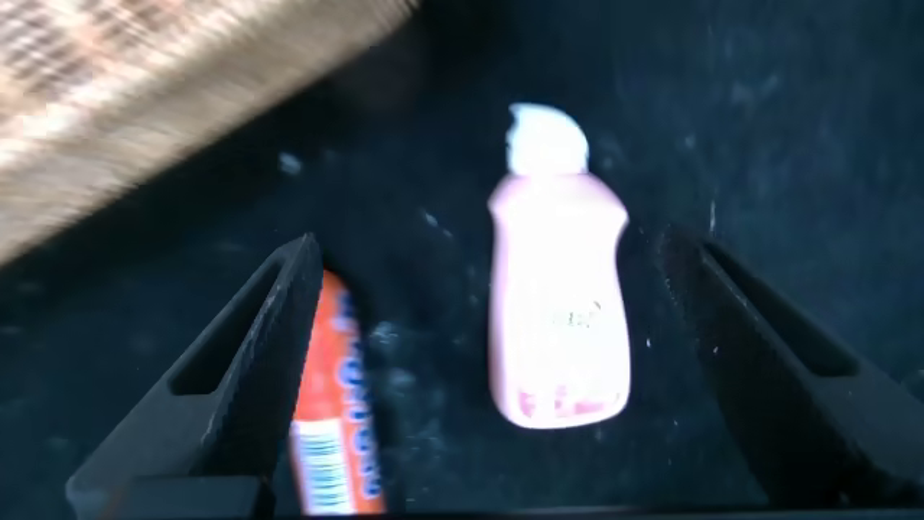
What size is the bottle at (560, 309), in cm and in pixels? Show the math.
Real size ≈ 11.6 cm
Endpoints: (560, 111), (560, 426)
Size in pixels = 426 − 111 = 315 px
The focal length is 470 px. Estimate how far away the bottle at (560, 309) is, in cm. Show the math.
Depth = focal length × real size ÷ size in pixels = 470 × 11.6 ÷ 315 = 17.3 cm
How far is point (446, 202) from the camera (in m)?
0.185
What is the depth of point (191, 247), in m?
0.173
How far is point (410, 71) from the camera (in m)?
0.176
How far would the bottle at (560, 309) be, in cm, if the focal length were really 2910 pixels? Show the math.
Depth = focal length × real size ÷ size in pixels = 2910 × 11.6 ÷ 315 = 107.2 cm
